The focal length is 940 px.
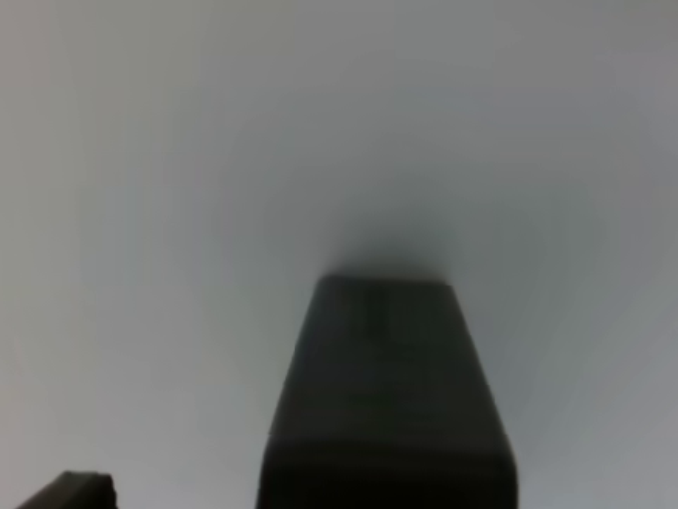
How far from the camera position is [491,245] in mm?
184

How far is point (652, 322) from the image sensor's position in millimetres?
186

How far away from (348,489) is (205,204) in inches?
3.71

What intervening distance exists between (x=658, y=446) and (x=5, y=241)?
136mm

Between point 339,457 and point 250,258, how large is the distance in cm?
8.9

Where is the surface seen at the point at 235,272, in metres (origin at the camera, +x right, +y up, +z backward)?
(-0.020, -0.004, -0.186)

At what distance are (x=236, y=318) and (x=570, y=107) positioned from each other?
77 mm

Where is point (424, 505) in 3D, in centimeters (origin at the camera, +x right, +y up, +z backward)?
(0.9, -2.6, -9.8)

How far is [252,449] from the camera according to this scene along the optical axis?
0.635 feet

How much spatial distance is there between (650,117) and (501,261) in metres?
0.040

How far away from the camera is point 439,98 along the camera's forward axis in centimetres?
17.9

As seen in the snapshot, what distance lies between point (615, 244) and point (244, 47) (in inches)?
3.18

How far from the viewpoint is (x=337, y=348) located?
13.9cm

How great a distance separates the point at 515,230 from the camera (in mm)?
183

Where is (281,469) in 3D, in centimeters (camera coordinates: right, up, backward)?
(-0.6, -2.3, -10.2)

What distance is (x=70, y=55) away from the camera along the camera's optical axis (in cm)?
17.8

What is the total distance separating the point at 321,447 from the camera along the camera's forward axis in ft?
0.335

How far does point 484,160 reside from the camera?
0.181m
